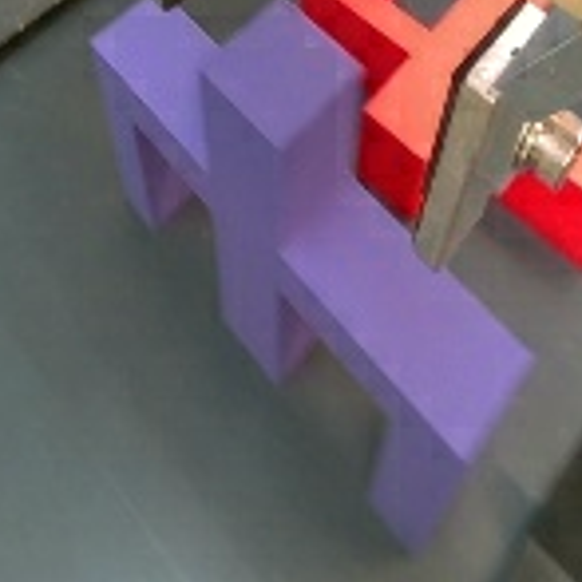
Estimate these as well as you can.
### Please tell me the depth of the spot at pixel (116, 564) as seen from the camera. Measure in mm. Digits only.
204

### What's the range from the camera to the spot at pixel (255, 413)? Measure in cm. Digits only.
22.6

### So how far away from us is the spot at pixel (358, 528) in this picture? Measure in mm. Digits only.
212

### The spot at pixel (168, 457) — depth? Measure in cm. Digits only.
21.9

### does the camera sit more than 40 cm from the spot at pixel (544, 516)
No.

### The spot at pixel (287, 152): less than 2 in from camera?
No.

